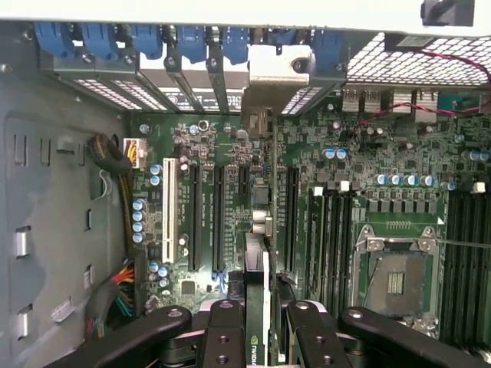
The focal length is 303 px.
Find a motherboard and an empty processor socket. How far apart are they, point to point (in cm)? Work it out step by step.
Motherboard: pixel (361, 168), depth ≈ 25.9 cm
Empty processor socket: pixel (395, 279), depth ≈ 26.5 cm
Difference across the image ≈ 10.3 cm
Depth difference = 26.5 - 25.9 = 0.6 cm
Distance = sqrt(difference across the image^2 + depth difference^2) = sqrt(10.3^2 + 0.6^2) = 10.3 cm
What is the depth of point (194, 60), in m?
0.141
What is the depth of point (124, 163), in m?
0.209
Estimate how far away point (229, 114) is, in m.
0.253
